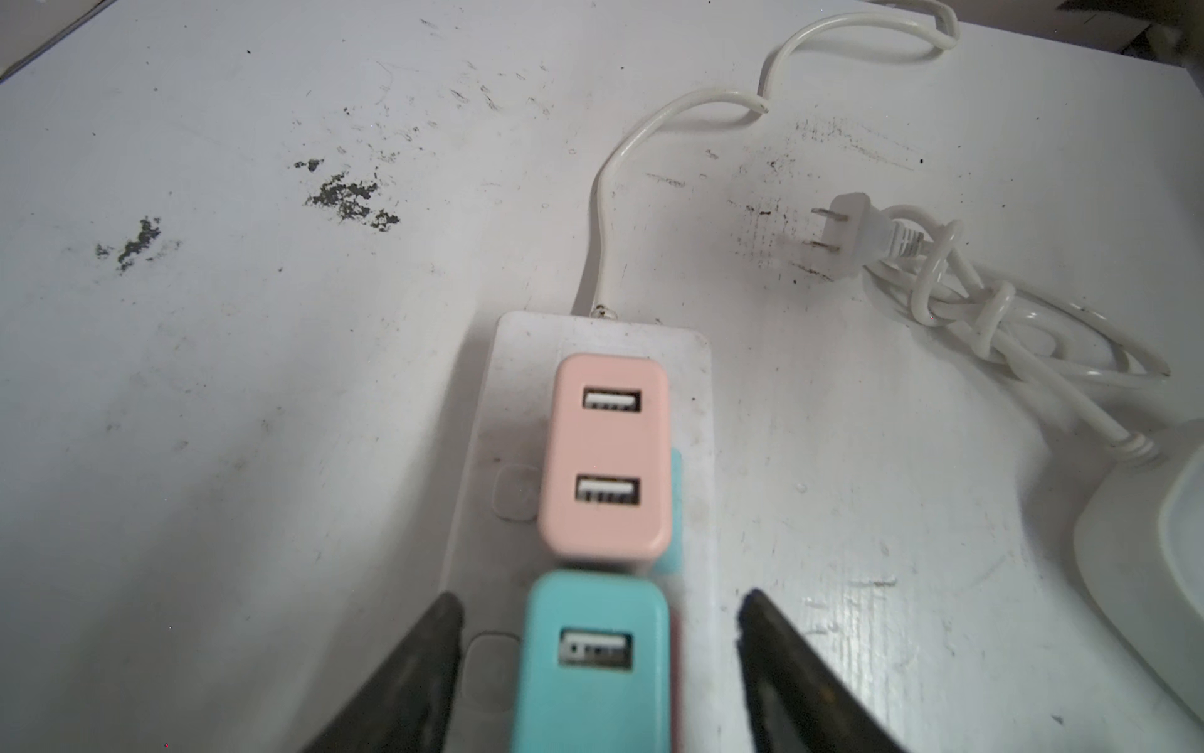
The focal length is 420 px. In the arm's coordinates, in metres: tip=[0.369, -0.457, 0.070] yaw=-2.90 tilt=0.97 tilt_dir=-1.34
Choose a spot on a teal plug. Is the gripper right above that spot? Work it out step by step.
Teal plug: pixel (593, 657)
Spot straight below the gripper: (595, 611)
Error right in the picture ≈ -0.001 m
Error up in the picture ≈ -0.007 m
Picture right, in the arm's axes = (cos(yaw), sin(yaw)) = (cos(-2.90), sin(-2.90)) = (-0.971, -0.239)
Picture up, in the arm's axes = (-sin(yaw), cos(yaw)) = (0.239, -0.971)
Move = error right × picture right + error up × picture up = -0.001 × (-0.971, -0.239) + (-0.007) × (0.239, -0.971) = (-0.001, 0.007) m
Target = tip + move = (0.369, -0.457) + (-0.001, 0.007) = (0.368, -0.450) m
Length of the move = √((-0.001)² + 0.007²) = 0.007 m
Lined up (within 0.02 m)? 0.007 < 0.02, so yes
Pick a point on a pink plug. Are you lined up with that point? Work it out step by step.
Pink plug: pixel (606, 457)
Spot straight below the gripper: (595, 611)
Error right in the picture ≈ 0.002 m
Error up in the picture ≈ 0.025 m
Picture right, in the arm's axes = (cos(yaw), sin(yaw)) = (cos(-2.90), sin(-2.90)) = (-0.971, -0.239)
Picture up, in the arm's axes = (-sin(yaw), cos(yaw)) = (0.239, -0.971)
Move = error right × picture right + error up × picture up = 0.002 × (-0.971, -0.239) + 0.025 × (0.239, -0.971) = (0.004, -0.025) m
Target = tip + move = (0.369, -0.457) + (0.004, -0.025) = (0.373, -0.482) m
Length of the move = √(0.004² + (-0.025)²) = 0.025 m
Lined up (within 0.02 m)? 0.025 ≥ 0.02, so no
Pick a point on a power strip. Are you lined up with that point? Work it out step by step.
Power strip: pixel (693, 418)
Spot straight below the gripper: (595, 611)
Error right in the picture ≈ 0.033 m
Error up in the picture ≈ 0.052 m
Picture right, in the arm's axes = (cos(yaw), sin(yaw)) = (cos(-2.90), sin(-2.90)) = (-0.971, -0.239)
Picture up, in the arm's axes = (-sin(yaw), cos(yaw)) = (0.239, -0.971)
Move = error right × picture right + error up × picture up = 0.033 × (-0.971, -0.239) + 0.052 × (0.239, -0.971) = (-0.020, -0.058) m
Target = tip + move = (0.369, -0.457) + (-0.020, -0.058) = (0.349, -0.515) m
Length of the move = √((-0.020)² + (-0.058)²) = 0.061 m
Lined up (within 0.02 m)? 0.061 ≥ 0.02, so no
